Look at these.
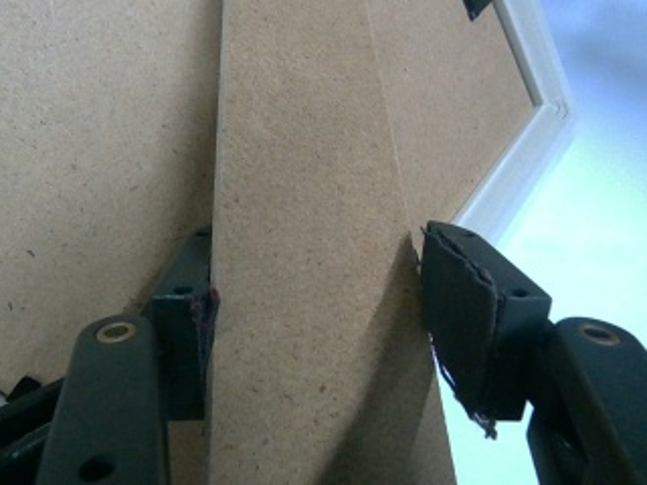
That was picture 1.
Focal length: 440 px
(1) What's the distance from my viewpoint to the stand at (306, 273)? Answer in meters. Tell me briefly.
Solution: 0.09 meters or so.
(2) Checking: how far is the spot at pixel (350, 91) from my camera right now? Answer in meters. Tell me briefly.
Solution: Roughly 0.10 meters.
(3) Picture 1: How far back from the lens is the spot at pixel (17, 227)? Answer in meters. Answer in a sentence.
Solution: The spot at pixel (17, 227) sits about 0.10 meters away.
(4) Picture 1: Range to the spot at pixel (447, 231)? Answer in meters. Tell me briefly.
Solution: Somewhere near 0.09 meters.
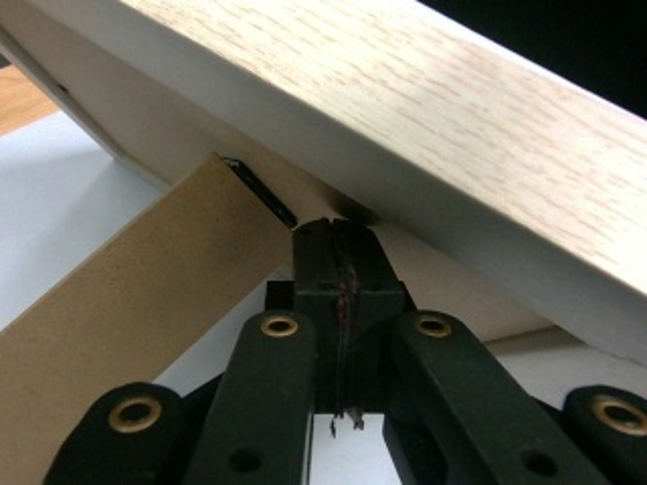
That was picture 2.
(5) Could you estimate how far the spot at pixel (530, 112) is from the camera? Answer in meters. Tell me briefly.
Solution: Somewhere near 0.07 meters.
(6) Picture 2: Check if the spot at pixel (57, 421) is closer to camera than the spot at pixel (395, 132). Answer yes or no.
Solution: no
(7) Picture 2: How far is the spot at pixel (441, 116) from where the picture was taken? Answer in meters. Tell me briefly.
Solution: 0.07 meters.
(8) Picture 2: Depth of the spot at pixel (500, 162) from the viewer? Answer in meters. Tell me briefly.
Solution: 0.07 meters, roughly.
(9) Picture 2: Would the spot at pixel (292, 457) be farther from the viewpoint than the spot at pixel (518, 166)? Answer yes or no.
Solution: no
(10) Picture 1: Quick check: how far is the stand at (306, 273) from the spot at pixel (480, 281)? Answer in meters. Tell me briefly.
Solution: Straight line: 0.03 meters.
